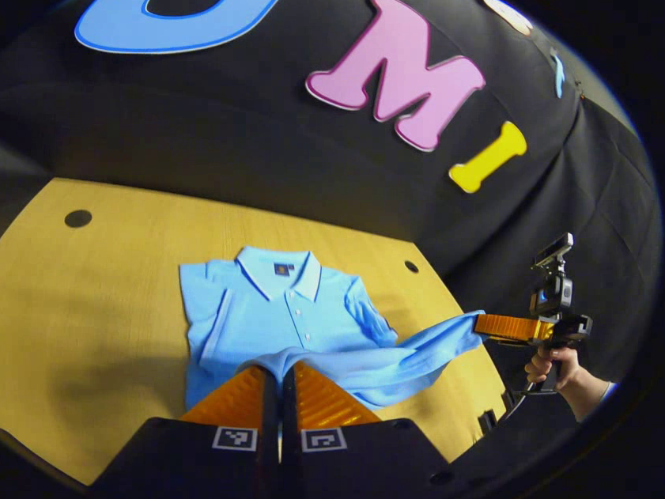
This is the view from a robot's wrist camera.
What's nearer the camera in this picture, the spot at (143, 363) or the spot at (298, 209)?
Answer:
the spot at (143, 363)
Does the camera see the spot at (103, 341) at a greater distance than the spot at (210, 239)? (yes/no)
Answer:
no
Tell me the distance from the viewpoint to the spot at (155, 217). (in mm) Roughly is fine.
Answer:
about 395 millimetres
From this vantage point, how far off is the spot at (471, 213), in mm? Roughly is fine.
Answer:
about 751 millimetres
